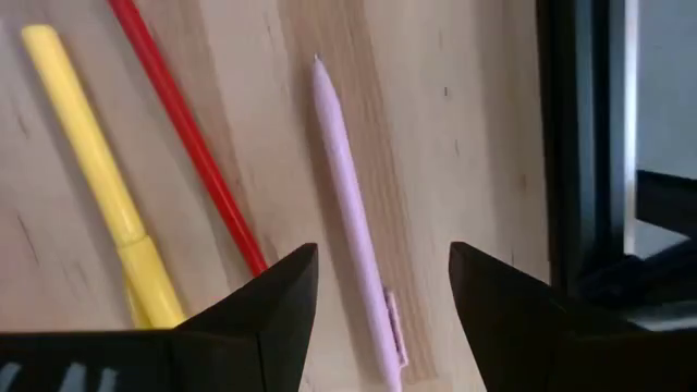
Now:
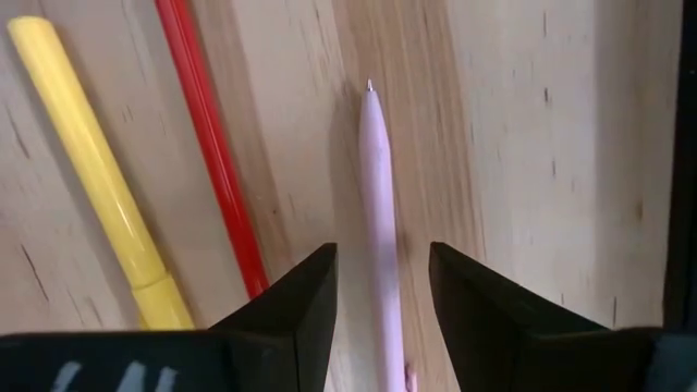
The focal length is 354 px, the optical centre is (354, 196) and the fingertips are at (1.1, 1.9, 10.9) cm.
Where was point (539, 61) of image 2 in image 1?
[438, 64]
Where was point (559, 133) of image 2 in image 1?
[457, 120]
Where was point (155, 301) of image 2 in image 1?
[135, 257]
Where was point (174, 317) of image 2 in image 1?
[152, 271]
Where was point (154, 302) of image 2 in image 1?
[134, 258]
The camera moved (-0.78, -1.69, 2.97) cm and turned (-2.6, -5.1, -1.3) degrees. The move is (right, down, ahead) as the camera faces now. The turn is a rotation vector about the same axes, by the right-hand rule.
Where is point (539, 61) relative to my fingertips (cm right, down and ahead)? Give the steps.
Same point in image 1: (438, 64)
Lens distortion: small
Without the rotation = (438, 64) rotated by (2.6, 5.1, 1.3) degrees = (477, 44)
Parallax in x = 477 - 539 = -62 px
Pixels from centre = 477 - 354 = 123 px
Depth = (focal length * move right - pixels from centre * move ahead) / parallax = (354 * (-0.78) - 123 * 2.97) / (-62) = (-276.12 - 365.31) / (-62) = -641.43 / (-62) = 10.3 cm
Right of the camera = (x - centre x) * depth / focal length = (539 - 354) * 10.3 / 354 = 5.4 cm
Down from the camera = (y - centre y) * depth / focal length = (61 - 196) * 10.3 / 354 = -3.9 cm
Offset = (right, down, depth) - fingertips = (5.4, -3.9, 10.3) - (1.1, 1.9, 10.9) = (4.3, -5.8, -0.6) cm
Between the fingers? no
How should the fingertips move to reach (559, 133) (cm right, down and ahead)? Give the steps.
Same point in image 1: (457, 120)
Lens distortion: small
Without the rotation = (457, 120) rotated by (2.6, 5.1, 1.3) degrees = (496, 103)
Parallax in x = 496 - 559 = -63 px
Pixels from centre = 496 - 354 = 142 px
Depth = (focal length * move right - pixels from centre * move ahead) / parallax = (354 * (-0.78) - 142 * 2.97) / (-63) = (-276.12 - 421.74) / (-63) = -697.86 / (-63) = 11.1 cm
Right of the camera = (x - centre x) * depth / focal length = (559 - 354) * 11.1 / 354 = 6.4 cm
Down from the camera = (y - centre y) * depth / focal length = (133 - 196) * 11.1 / 354 = -2.0 cm
Offset = (right, down, depth) - fingertips = (6.4, -2.0, 11.1) - (1.1, 1.9, 10.9) = (5.3, -3.9, 0.2) cm
Between the fingers? no
